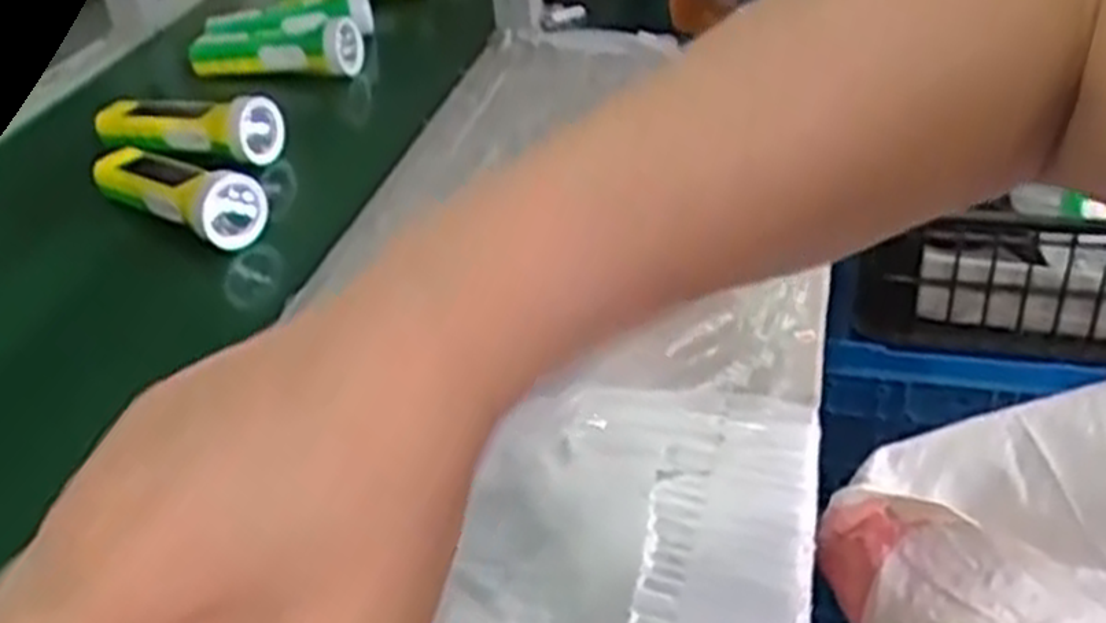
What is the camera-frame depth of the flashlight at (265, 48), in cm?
103.4
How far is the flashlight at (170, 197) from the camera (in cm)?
81.5
